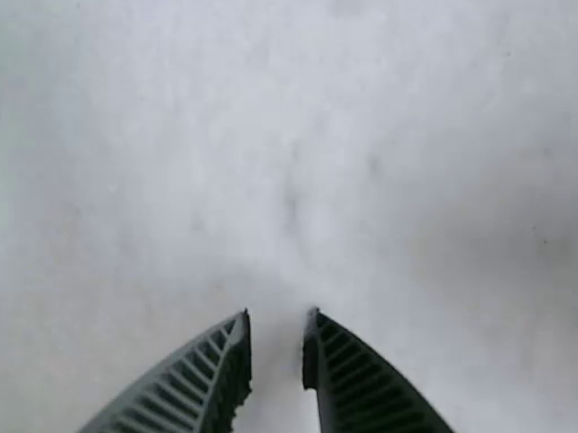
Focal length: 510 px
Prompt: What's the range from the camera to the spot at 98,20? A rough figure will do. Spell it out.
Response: seventeen centimetres

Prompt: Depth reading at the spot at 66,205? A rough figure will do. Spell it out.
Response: seventeen centimetres

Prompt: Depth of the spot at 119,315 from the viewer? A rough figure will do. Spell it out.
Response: seventeen centimetres

